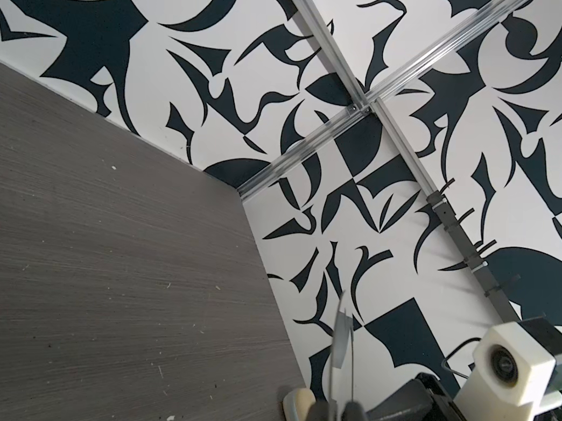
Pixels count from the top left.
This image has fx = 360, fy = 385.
Query: distance camera the spot at x=319, y=314
A rough figure will do.
Result: 89 centimeters
Query: Give me the range from the camera to the plate at x=342, y=342. A rough figure will do.
Result: 9 centimeters
Query: What's the 3D distance the plate at x=342, y=342 to the spot at x=319, y=314? A rough figure will do.
Result: 83 centimeters
Query: So is the spot at x=462, y=218 further from the camera than 100 centimeters, would you say? Write 1 for yes and 0 for no.
Result: 0
Query: How far are the spot at x=446, y=275 and the spot at x=465, y=13 from each other? A rough figure will do.
Result: 60 centimeters
Query: Say how far the spot at x=462, y=218 is from the spot at x=381, y=44. A rough figure will do.
Result: 42 centimeters
Query: depth of the spot at x=391, y=125
A rough figure will do.
Result: 90 centimeters
